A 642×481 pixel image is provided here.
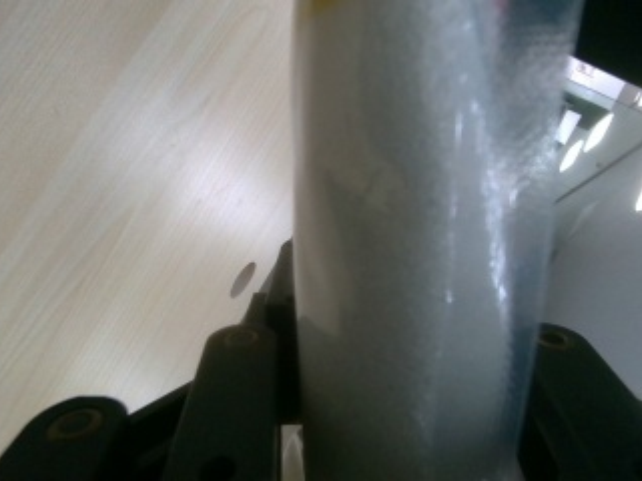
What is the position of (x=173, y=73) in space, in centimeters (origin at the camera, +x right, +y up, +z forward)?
(-8.0, 9.1, 23.8)

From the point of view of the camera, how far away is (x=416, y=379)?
0.205 feet

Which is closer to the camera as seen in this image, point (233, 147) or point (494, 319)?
point (494, 319)

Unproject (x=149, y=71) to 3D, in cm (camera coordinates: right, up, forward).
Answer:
(-8.7, 8.6, 22.3)

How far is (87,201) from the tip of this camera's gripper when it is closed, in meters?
0.183

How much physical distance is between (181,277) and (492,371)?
351mm

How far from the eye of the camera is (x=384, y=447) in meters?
0.065

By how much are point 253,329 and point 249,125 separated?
29.3cm

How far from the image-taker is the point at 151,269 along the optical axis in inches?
12.92

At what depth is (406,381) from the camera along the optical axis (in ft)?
0.206

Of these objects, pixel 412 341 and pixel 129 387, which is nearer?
pixel 412 341

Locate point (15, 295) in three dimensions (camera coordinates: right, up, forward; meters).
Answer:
(-0.154, -0.028, 0.221)

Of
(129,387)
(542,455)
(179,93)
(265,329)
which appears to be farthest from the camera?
(129,387)

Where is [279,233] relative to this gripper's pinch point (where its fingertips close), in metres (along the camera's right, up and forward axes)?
(-0.065, 0.016, 0.467)

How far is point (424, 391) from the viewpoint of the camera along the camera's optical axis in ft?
0.205

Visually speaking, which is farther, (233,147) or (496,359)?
(233,147)

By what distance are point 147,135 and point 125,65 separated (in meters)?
0.046

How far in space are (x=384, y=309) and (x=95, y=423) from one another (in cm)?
4.4

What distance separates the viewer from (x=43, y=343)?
0.261 metres

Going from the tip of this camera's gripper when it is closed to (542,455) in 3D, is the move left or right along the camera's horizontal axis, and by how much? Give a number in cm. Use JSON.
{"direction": "right", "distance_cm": 1.9}

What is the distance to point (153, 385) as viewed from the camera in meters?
0.454

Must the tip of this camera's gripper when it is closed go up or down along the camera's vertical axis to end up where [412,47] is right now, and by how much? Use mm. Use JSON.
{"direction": "up", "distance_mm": 31}

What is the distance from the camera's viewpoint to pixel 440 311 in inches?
2.38

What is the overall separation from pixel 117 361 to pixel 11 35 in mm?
269

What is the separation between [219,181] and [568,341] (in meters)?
0.311

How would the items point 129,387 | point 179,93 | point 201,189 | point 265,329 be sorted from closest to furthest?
point 265,329 < point 179,93 < point 201,189 < point 129,387

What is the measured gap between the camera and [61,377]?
29.6cm
